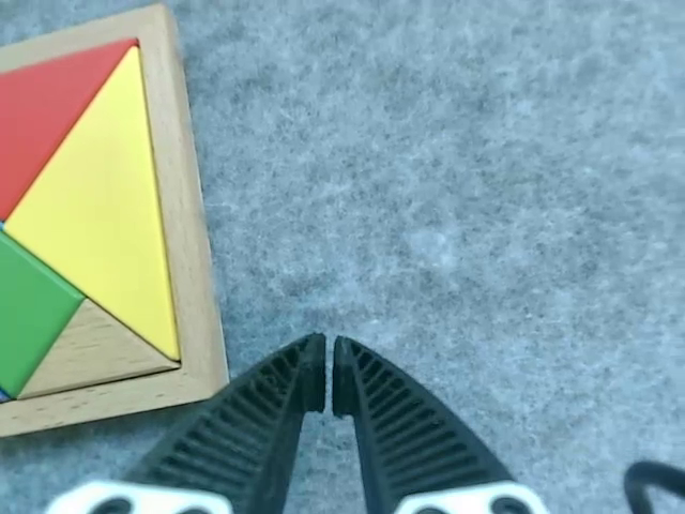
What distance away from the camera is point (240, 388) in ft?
0.339

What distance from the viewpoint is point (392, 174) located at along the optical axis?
0.472 ft

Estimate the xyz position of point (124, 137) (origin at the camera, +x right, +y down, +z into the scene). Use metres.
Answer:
(-0.069, -0.035, 0.144)

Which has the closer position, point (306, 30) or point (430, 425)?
point (430, 425)

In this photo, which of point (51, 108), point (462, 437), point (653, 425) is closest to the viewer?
point (462, 437)

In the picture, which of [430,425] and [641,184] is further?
[641,184]

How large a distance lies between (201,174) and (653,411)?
14.5 centimetres

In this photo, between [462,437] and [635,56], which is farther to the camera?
[635,56]

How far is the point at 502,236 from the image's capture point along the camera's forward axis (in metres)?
0.138

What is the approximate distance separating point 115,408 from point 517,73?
0.150 m

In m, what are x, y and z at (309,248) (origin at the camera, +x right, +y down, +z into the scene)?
(-0.014, -0.003, 0.144)

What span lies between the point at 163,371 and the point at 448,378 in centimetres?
7.9

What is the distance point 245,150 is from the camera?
0.493ft

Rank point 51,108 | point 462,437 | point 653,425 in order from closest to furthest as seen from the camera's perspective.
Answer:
1. point 462,437
2. point 653,425
3. point 51,108

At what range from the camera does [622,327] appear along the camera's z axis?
131mm

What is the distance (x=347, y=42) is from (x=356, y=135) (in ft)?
0.100

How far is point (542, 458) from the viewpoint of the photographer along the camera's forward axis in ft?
0.424

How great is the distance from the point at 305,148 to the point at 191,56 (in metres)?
0.050

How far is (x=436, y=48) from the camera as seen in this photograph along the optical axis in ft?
0.485

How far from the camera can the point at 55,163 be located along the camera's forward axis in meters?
0.145

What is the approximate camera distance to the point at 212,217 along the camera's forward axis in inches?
5.84

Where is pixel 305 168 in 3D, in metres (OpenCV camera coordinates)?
(-0.015, -0.027, 0.147)

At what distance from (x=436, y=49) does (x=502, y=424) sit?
111 mm
